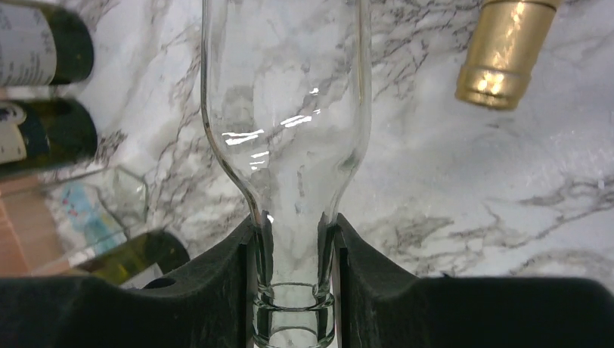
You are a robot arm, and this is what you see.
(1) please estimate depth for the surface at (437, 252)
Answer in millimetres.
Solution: Its depth is about 223 mm.
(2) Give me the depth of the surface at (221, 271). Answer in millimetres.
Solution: Approximately 80 mm.
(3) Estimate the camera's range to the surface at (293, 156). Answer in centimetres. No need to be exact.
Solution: 11 cm, roughly.
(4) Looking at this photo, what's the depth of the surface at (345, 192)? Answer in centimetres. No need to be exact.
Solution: Roughly 24 cm.
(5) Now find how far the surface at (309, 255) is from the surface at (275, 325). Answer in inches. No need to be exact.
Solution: About 1 in.
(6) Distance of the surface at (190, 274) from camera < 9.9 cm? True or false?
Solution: True
